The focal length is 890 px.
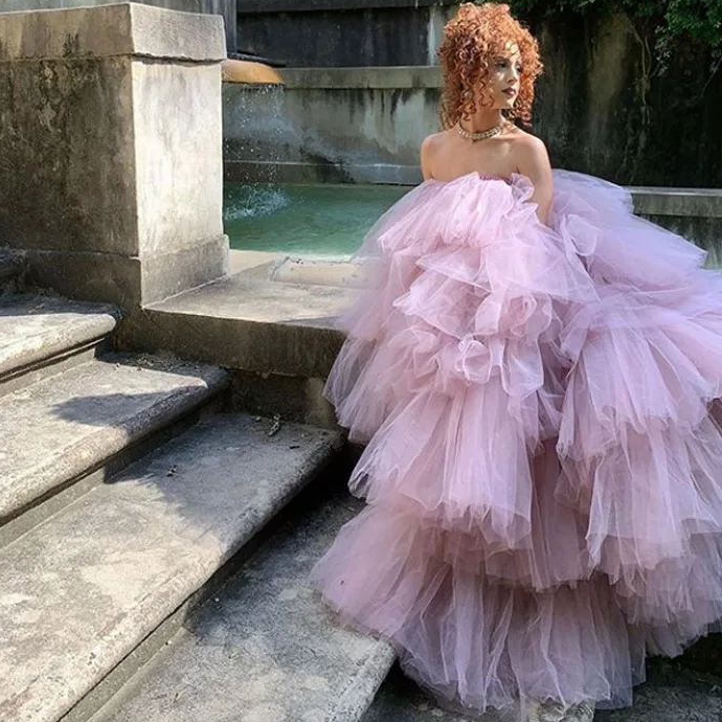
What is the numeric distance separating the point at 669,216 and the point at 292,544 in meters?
3.34

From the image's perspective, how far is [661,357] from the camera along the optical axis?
197 cm

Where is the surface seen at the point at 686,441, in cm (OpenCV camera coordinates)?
(70, 17, 191)

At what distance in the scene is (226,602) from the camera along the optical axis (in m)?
2.15

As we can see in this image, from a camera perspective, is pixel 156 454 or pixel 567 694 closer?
pixel 567 694

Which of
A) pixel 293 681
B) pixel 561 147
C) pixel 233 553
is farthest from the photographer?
pixel 561 147

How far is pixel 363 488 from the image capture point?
2.11 m

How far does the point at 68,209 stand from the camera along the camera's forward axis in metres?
3.03

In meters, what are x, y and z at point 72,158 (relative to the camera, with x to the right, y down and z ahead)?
(-0.96, -0.68, 2.97)

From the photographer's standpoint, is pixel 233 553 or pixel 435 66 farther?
pixel 435 66

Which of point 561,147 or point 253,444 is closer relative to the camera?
point 253,444

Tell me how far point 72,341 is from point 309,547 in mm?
1033

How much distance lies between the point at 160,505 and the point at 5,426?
49cm

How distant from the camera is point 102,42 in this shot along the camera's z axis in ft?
9.22

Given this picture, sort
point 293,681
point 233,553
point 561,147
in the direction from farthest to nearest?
point 561,147 → point 233,553 → point 293,681

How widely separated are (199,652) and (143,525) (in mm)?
383

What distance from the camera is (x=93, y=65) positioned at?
286cm

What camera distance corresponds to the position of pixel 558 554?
1.95m

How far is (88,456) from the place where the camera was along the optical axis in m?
2.30

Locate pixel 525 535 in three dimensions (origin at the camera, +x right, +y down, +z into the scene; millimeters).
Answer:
(348, 368, 1883)

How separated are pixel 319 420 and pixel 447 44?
1194 millimetres

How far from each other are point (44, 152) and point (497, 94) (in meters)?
1.59

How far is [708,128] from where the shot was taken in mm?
7731
